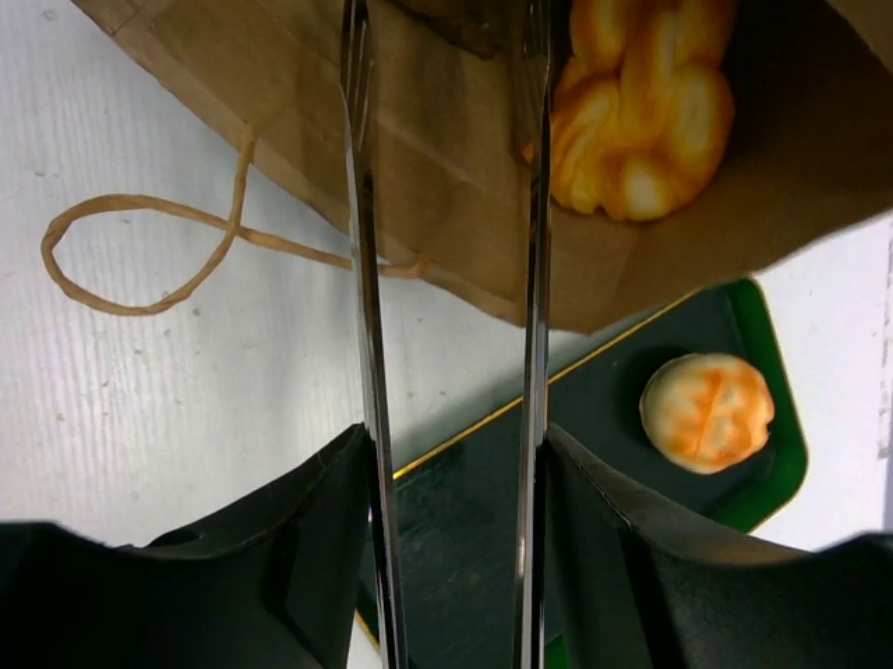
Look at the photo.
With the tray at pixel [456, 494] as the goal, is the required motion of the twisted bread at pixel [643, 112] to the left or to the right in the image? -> left
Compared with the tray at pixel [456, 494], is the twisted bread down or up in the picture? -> up
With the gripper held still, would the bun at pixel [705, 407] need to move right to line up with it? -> no
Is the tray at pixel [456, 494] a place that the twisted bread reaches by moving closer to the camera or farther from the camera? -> farther
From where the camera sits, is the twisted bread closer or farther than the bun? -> closer
